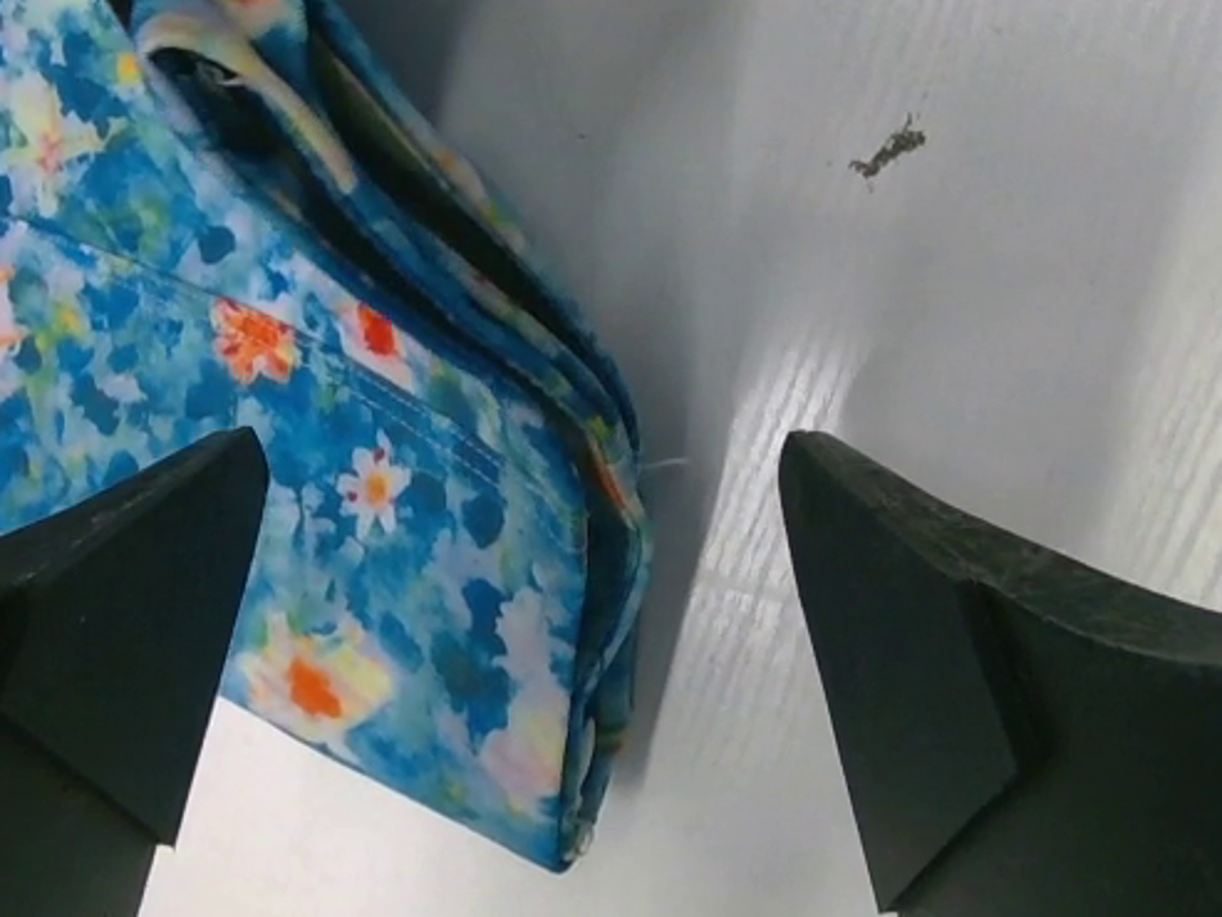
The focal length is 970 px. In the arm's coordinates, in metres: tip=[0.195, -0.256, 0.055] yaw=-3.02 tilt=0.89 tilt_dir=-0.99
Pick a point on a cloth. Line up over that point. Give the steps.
Cloth: pixel (30, 286)
Where the gripper would land: (564, 430)
Offset right in the picture: about -0.140 m
Offset up in the picture: about 0.021 m
Picture right, in the arm's axes = (cos(yaw), sin(yaw)) = (cos(-3.02), sin(-3.02)) = (-0.993, -0.121)
Picture up, in the arm's axes = (-sin(yaw), cos(yaw)) = (0.121, -0.993)
Move = offset right * picture right + offset up * picture up = -0.140 * (-0.993, -0.121) + 0.021 * (0.121, -0.993) = (0.142, -0.004) m
New position = tip + move = (0.195, -0.256) + (0.142, -0.004) = (0.337, -0.260) m
Distance to move = sqrt(0.142^2 + (-0.004)^2) = 0.142 m
Lined up already (within 0.02 m)? 0.142 >= 0.02, so no
